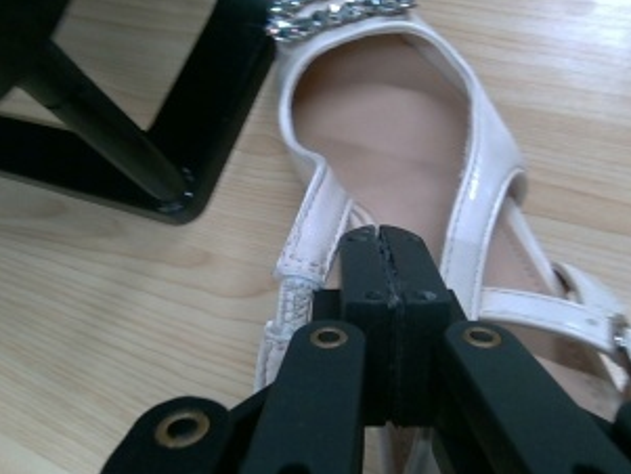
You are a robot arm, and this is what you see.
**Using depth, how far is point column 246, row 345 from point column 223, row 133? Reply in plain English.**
Best guess: 3.7 inches.

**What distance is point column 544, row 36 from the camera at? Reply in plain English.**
Depth: 7.7 inches.

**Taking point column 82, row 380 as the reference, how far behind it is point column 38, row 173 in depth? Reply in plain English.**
Just about 1.3 inches.

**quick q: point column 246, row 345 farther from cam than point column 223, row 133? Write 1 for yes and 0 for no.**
0

